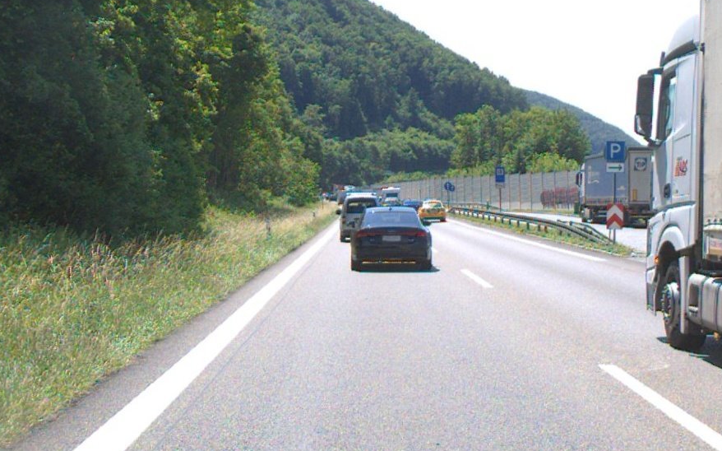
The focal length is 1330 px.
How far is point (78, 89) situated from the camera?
87.3ft

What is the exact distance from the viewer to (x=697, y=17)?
45.2 feet

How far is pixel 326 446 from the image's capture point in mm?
8399

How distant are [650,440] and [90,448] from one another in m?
3.63

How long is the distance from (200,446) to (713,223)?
6386 mm

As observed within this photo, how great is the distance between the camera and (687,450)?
8.46m

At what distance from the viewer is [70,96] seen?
24661 mm

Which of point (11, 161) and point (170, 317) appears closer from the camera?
point (170, 317)

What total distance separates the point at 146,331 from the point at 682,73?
653 centimetres

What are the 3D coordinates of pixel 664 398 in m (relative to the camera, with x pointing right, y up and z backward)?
(2.45, -1.33, -10.72)

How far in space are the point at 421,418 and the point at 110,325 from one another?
4.97m

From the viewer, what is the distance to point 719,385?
11512 mm

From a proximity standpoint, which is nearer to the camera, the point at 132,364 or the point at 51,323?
the point at 132,364

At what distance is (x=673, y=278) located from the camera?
14.7m

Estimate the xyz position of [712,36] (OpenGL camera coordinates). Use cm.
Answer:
(349, 179, -1311)

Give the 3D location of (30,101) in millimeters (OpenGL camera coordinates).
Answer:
(-6523, 2323, -26197)

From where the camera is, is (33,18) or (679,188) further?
(33,18)

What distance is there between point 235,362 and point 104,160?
15.0 meters

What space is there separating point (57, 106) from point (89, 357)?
14316 mm

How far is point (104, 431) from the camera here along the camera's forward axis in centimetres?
890

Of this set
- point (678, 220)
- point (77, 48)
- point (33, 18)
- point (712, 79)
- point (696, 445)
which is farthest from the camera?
point (77, 48)

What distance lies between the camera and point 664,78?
48.6 ft

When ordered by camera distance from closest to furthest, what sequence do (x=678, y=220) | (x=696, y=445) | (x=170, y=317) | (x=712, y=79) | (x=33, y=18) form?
(x=696, y=445), (x=712, y=79), (x=678, y=220), (x=170, y=317), (x=33, y=18)
